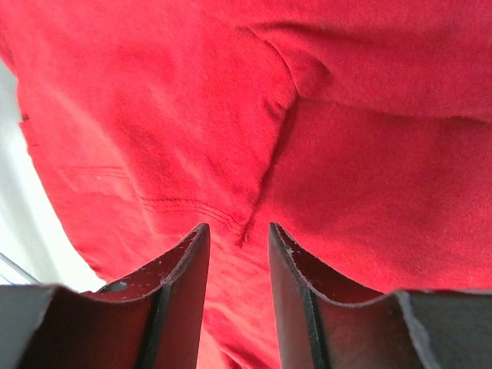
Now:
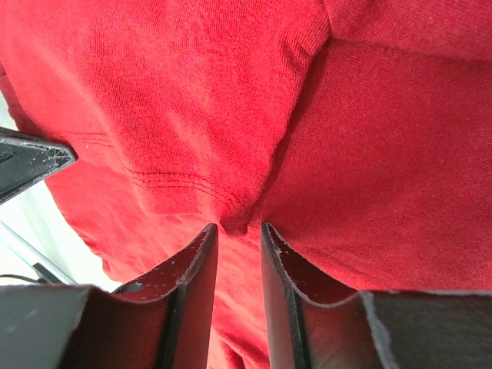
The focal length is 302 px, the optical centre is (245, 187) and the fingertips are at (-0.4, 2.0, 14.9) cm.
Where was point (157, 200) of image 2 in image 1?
[164, 222]
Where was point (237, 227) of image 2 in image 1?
[234, 243]
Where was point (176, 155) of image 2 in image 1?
[181, 184]
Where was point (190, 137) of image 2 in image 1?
[192, 169]
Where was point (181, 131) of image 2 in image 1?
[185, 164]
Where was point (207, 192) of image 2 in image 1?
[207, 214]
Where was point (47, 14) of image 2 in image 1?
[74, 74]
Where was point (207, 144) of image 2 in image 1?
[207, 174]
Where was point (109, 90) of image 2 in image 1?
[126, 133]
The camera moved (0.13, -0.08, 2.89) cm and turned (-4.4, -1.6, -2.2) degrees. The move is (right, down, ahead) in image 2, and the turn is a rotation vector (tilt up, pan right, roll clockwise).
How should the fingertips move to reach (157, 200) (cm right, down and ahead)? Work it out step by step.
Same point in image 1: (164, 222)
Lens distortion: small
With the camera's turn undone = (164, 222) rotated by (4.4, 1.6, 2.2) degrees = (173, 196)
Shift in x = 173 - 157 = 16 px
Pixels from centre = 173 - 245 = -72 px
Depth = (focal length * move right - pixels from centre * move ahead) / shift = (302 * 0.13 - (-72) * 2.89) / 16 = (39.26 - (-208.08)) / 16 = 247.34 / 16 = 15.5 cm
Right of the camera = (x - centre x) * depth / focal length = (157 - 245) * 15.5 / 302 = -4.5 cm
Down from the camera = (y - centre y) * depth / focal length = (200 - 187) * 15.5 / 302 = 0.7 cm
Offset = (right, down, depth) - fingertips = (-4.5, 0.7, 15.5) - (-0.4, 2.0, 14.9) = (-4.1, -1.3, 0.6) cm
If I closed now, would that point be between the fingertips? maybe
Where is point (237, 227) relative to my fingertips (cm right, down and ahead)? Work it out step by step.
Same point in image 1: (234, 243)
Lens distortion: small
With the camera's turn undone = (234, 243) rotated by (4.4, 1.6, 2.2) degrees = (241, 219)
Shift in y = 219 - 227 = -8 px, too small to triangulate
Depth ≈ 15.1 cm
Right of the camera = (x - centre x) * depth / focal length = (237 - 245) * 15.1 / 302 = -0.4 cm
Down from the camera = (y - centre y) * depth / focal length = (227 - 187) * 15.1 / 302 = 2.0 cm
Offset = (right, down, depth) - fingertips = (-0.4, 2.0, 15.1) - (-0.4, 2.0, 14.9) = (0.0, 0.0, 0.2) cm
If I closed now, would that point be between the fingertips? yes
